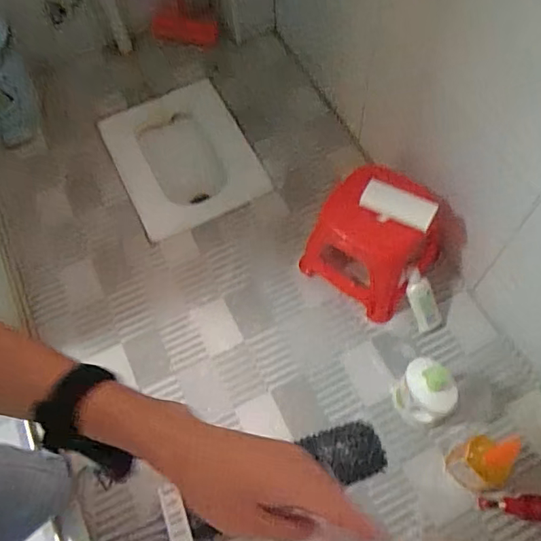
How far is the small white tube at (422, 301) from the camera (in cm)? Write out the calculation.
Edges: (411, 269), (431, 330)
Physical size ~ 16.5 cm
Size in the image = sqrt((431 - 411)**2 + (330 - 269)**2) = 64 px
Focal length ~ 510 px
Depth = focal length * physical size / size in the image = 510 * 16.5 / 64 = 131.5 cm
